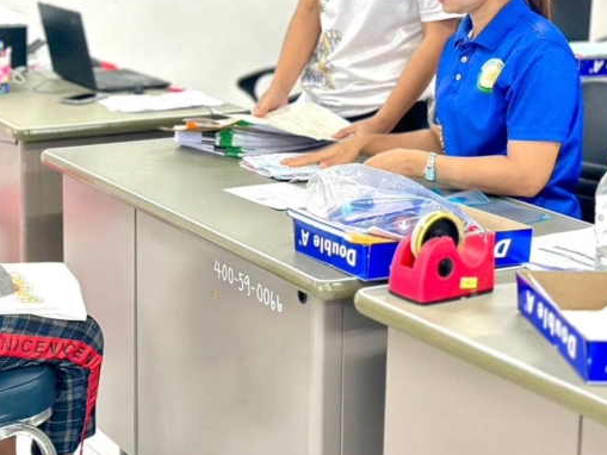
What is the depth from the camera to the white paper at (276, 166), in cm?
249.6
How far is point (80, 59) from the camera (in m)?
3.609
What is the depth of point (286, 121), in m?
2.633
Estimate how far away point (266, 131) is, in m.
2.660
